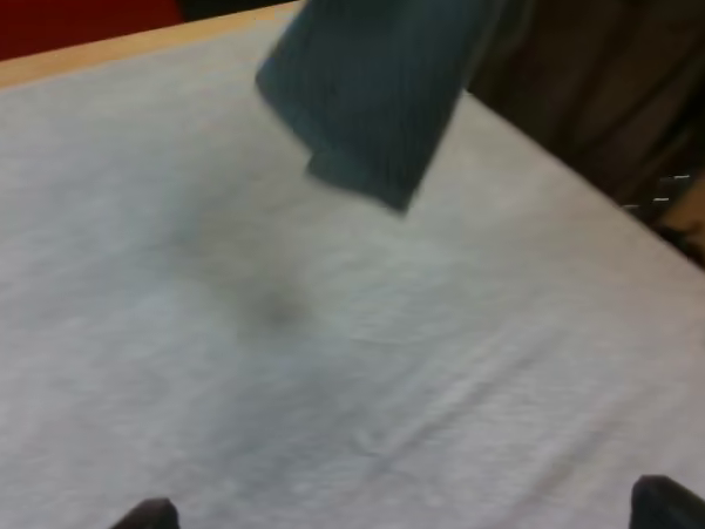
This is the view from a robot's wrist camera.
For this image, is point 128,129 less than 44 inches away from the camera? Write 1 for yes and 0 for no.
1
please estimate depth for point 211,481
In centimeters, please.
37.8 centimeters
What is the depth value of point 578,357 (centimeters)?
50.1 centimeters
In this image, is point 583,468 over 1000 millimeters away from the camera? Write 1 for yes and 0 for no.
0
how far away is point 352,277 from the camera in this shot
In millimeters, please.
494 millimeters
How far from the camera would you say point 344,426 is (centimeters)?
41.9 centimeters
